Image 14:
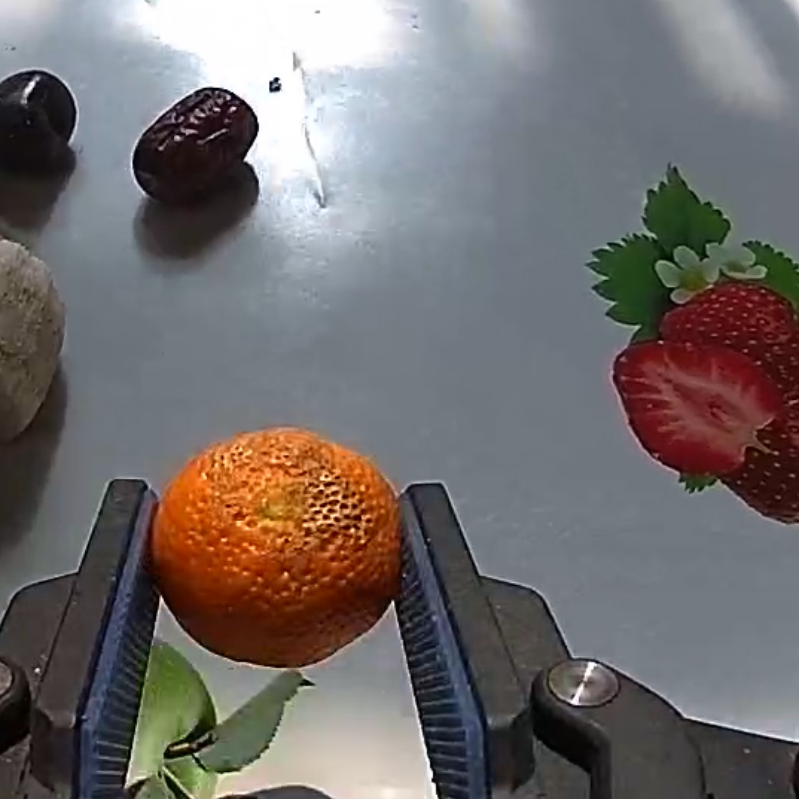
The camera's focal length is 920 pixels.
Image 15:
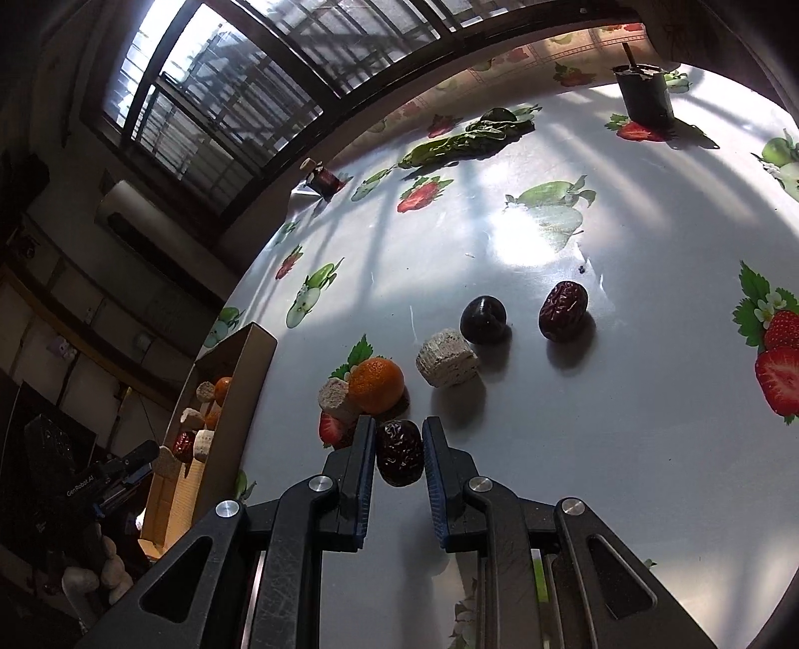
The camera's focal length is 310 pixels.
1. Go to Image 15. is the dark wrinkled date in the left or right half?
Right.
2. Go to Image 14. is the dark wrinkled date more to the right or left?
Left.
